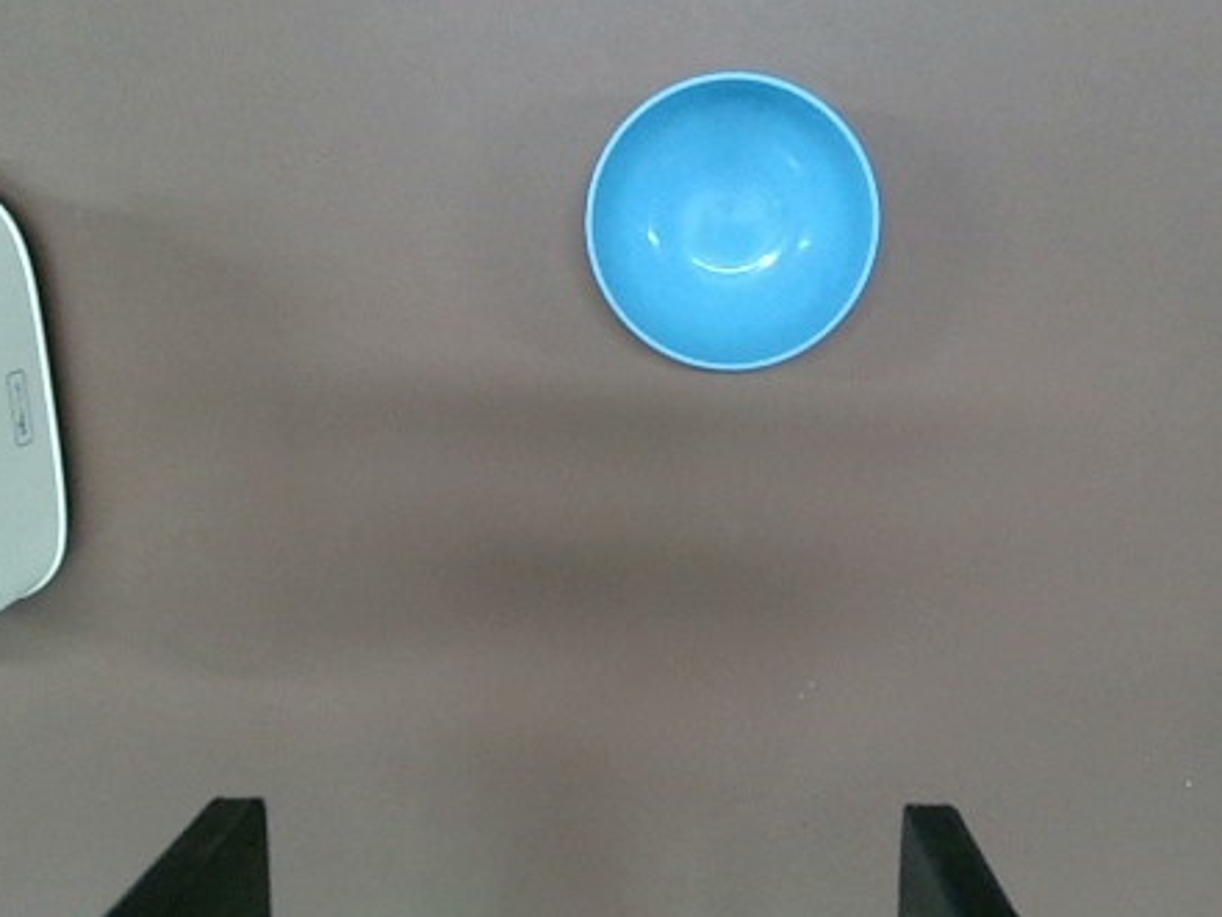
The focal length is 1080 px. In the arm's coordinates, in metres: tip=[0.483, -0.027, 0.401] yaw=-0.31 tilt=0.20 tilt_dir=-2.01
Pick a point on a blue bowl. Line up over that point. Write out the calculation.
Blue bowl: pixel (735, 223)
Spot straight below the gripper: (653, 339)
Offset right in the image ~ 0.040 m
Offset up in the image ~ 0.051 m
Image right, in the arm's axes = (cos(yaw), sin(yaw)) = (cos(-0.31), sin(-0.31)) = (0.952, -0.305)
Image up, in the arm's axes = (-sin(yaw), cos(yaw)) = (0.305, 0.952)
Move = offset right * image right + offset up * image up = 0.040 * (0.952, -0.305) + 0.051 * (0.305, 0.952) = (0.054, 0.036) m
Target = tip + move = (0.483, -0.027) + (0.054, 0.036) = (0.537, 0.009) m
Distance to move = sqrt(0.054**2 + 0.036**2) = 0.065 m
Lined up already (within 0.02 m)? 0.065 >= 0.02, so no
